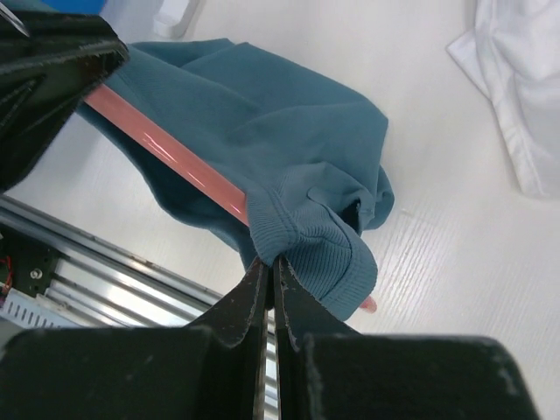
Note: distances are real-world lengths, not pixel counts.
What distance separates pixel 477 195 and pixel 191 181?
1.091 feet

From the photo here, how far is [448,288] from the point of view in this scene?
0.378 m

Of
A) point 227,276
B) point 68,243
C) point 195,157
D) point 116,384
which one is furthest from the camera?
point 68,243

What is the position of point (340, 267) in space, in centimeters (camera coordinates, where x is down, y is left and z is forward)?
(2.6, -2.9, 16.4)

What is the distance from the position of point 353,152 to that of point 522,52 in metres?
0.182

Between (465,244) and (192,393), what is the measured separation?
0.403m

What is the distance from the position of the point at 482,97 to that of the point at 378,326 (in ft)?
0.909

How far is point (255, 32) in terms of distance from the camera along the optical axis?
402 millimetres

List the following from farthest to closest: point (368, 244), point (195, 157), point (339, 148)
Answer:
1. point (368, 244)
2. point (339, 148)
3. point (195, 157)

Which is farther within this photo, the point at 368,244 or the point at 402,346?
the point at 368,244

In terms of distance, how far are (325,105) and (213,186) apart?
0.816 feet

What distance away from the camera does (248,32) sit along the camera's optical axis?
40.3cm

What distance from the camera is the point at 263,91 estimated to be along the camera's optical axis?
1.226ft

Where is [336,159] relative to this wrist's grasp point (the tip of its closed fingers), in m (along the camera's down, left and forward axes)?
(-0.075, -0.062, 0.205)

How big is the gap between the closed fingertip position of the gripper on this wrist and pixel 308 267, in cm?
1.8

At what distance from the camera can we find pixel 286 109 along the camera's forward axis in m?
0.358

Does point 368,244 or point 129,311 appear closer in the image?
point 368,244

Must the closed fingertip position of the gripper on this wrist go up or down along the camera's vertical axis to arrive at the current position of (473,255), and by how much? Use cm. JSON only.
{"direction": "down", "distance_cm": 2.6}

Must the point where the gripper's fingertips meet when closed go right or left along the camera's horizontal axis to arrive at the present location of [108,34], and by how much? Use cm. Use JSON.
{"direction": "left", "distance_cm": 6.8}

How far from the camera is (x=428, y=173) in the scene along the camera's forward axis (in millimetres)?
377

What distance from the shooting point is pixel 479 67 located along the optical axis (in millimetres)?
358

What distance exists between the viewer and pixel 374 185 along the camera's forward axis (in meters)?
0.355

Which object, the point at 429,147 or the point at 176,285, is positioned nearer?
the point at 429,147

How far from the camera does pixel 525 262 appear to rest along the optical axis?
14.35 inches

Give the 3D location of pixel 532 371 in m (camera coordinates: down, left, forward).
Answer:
(0.172, -0.274, 0.367)

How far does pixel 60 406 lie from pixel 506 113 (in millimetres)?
427

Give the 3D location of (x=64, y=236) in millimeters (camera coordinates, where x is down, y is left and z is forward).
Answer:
(31, 285, 449)
